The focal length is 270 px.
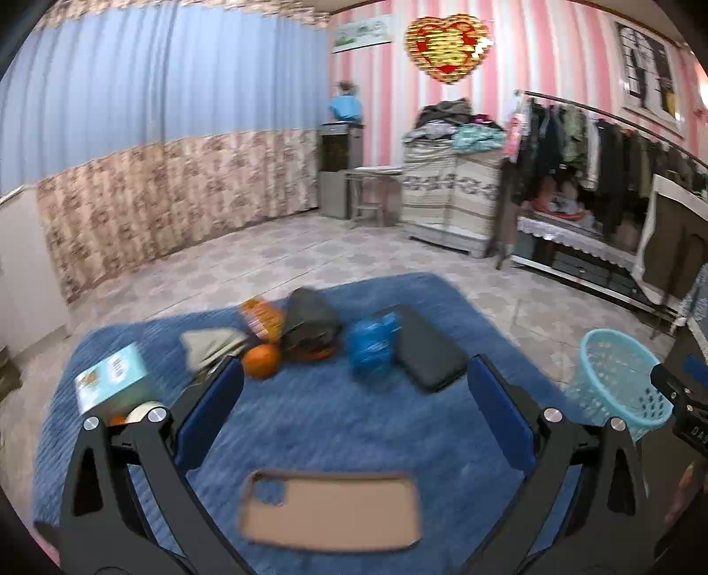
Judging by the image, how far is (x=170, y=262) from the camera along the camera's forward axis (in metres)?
1.826

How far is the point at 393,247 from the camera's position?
2.143 metres

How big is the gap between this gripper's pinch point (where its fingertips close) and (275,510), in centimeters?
18.1

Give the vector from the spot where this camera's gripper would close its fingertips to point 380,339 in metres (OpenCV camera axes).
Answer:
(0.030, 0.030, 0.177)

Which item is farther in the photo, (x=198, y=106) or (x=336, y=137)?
(x=336, y=137)

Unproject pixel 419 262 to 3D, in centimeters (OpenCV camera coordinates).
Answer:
(46.3, -14.0, 188.9)

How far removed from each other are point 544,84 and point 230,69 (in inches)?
106.77

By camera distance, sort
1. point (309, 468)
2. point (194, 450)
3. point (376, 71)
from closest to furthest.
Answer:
1. point (194, 450)
2. point (309, 468)
3. point (376, 71)

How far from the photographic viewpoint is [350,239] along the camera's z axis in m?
2.296

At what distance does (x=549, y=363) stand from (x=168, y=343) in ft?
4.402

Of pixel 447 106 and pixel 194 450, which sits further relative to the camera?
pixel 447 106

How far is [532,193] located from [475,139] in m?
0.588

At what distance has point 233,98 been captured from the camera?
1878 mm

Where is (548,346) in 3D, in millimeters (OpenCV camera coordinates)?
(945, 312, 1058)

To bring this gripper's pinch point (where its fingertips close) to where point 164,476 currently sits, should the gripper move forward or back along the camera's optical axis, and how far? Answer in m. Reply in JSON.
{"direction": "back", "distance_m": 0.092}

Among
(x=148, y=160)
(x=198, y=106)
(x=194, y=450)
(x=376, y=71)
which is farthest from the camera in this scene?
(x=376, y=71)

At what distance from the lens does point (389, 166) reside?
8.574 feet

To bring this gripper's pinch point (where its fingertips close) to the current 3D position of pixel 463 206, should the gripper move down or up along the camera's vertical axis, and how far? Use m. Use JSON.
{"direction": "up", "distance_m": 0.597}

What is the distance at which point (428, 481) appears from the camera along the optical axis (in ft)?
0.648

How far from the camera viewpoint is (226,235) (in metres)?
2.377

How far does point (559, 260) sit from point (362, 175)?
192.1 centimetres

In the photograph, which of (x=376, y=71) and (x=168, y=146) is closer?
(x=168, y=146)

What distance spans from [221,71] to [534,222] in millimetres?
2857

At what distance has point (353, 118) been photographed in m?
2.484

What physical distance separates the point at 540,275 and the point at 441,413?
6.575 ft

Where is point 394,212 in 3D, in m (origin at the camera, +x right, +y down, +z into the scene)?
(0.399, -0.676, 2.588)

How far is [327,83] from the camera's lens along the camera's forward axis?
2.564 meters
